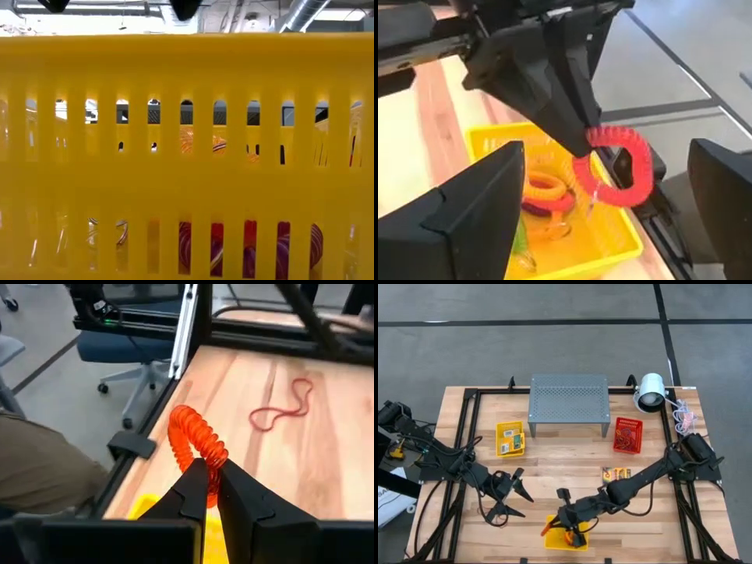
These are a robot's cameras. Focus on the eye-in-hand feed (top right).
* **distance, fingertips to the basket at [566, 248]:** 24.9 centimeters
